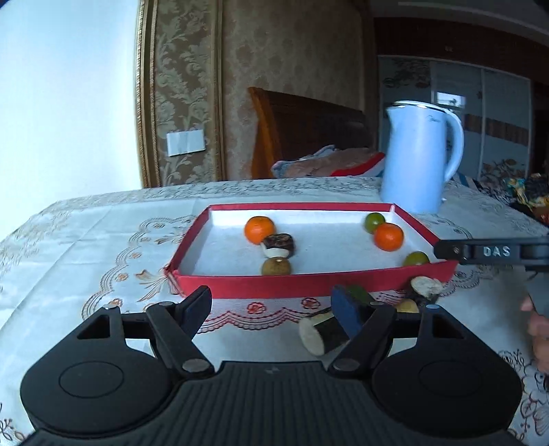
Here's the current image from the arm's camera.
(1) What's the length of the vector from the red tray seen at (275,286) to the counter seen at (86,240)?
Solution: The 3D distance between the red tray seen at (275,286) and the counter seen at (86,240) comes to 34.5 cm.
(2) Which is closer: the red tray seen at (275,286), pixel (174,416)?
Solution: Of the red tray seen at (275,286) and pixel (174,416), the one in front from the camera's view is pixel (174,416).
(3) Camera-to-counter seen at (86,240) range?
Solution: Along the camera's viewing axis, the counter seen at (86,240) is 35.8 cm out.
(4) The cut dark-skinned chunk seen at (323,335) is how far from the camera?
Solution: The cut dark-skinned chunk seen at (323,335) appears at a camera distance of 17.5 cm.
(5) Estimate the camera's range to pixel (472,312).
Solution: Looking through the camera, pixel (472,312) is about 20.1 cm away.
